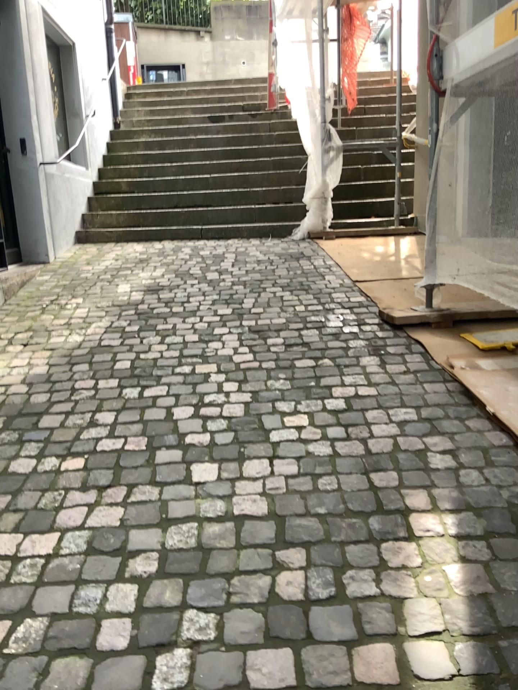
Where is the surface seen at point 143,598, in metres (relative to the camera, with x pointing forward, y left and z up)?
(1.36, 0.27, -0.62)

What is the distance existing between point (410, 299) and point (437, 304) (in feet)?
0.78

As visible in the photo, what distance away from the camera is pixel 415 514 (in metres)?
1.60

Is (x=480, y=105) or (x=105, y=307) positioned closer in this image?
(x=480, y=105)

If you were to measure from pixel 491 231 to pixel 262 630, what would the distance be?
181 centimetres

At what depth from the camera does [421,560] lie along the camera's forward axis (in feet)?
4.71

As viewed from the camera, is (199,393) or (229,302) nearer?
(199,393)

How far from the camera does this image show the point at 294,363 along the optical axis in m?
2.61

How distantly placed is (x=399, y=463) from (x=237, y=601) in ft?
2.44

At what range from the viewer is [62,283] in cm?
410

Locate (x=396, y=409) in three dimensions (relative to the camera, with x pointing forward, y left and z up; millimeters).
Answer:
(2180, -530, -276)

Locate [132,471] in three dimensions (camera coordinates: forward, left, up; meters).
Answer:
(1.88, 0.41, -0.44)

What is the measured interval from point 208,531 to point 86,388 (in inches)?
44.3

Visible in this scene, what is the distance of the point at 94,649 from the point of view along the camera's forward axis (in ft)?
4.05

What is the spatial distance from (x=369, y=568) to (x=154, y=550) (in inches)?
22.2

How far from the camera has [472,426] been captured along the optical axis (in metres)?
2.04

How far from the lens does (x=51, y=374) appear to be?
262 centimetres

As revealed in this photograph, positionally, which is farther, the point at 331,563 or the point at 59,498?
the point at 59,498

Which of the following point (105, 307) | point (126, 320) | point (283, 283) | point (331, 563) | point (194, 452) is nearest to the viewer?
point (331, 563)

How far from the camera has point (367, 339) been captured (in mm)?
2850

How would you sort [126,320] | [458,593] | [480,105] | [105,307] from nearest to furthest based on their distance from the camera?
[458,593]
[480,105]
[126,320]
[105,307]

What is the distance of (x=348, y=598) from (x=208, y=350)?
1.64 meters

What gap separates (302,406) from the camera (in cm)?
223
